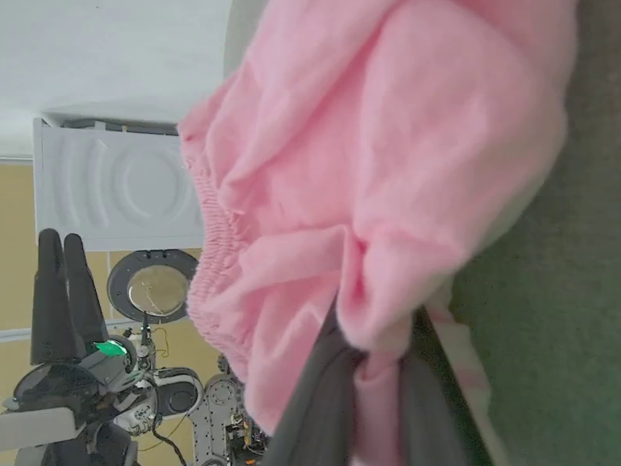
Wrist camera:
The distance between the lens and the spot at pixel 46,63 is 0.873 m.
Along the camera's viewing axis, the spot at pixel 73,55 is 0.853 m out.
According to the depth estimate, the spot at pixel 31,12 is 0.720 m from the camera.
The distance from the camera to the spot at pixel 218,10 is 0.727 m.
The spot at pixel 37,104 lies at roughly 1.040 m from the camera.
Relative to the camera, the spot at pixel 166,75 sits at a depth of 0.938 m.
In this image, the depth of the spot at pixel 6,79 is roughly 0.919 m.
